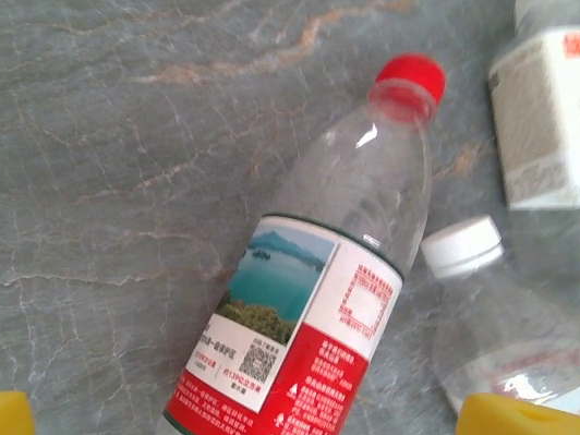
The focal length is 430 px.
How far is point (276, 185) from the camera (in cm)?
22.0
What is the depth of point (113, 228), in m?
0.202
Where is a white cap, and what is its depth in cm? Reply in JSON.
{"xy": [466, 246], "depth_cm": 18.6}
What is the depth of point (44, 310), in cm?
19.1
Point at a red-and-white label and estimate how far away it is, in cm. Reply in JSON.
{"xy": [267, 386], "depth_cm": 14.7}
